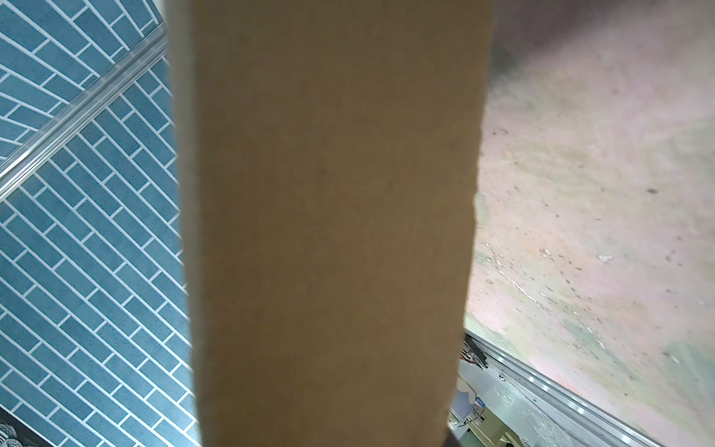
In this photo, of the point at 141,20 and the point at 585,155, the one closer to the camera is the point at 585,155.
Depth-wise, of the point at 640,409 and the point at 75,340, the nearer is the point at 640,409.
